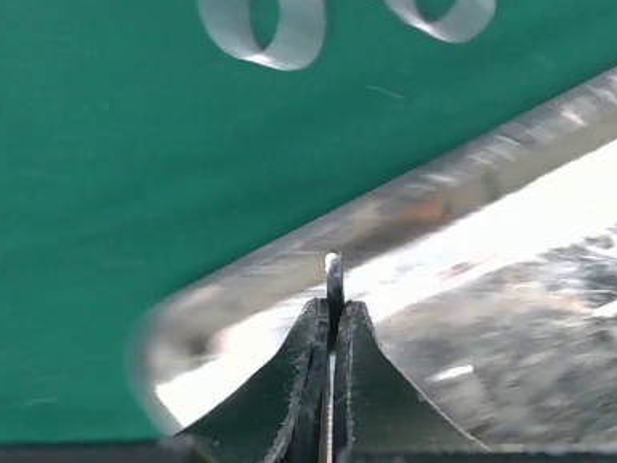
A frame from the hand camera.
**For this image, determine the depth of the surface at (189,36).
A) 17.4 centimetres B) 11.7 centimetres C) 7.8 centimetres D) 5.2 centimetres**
A

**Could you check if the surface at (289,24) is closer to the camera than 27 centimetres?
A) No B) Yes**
B

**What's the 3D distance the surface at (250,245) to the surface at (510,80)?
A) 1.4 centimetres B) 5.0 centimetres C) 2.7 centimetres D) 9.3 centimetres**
D

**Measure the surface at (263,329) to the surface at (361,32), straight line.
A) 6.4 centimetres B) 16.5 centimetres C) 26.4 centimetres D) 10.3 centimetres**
D

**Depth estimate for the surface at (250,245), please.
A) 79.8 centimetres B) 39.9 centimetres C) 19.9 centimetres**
C

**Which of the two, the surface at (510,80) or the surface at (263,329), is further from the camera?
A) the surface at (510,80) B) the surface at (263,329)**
B

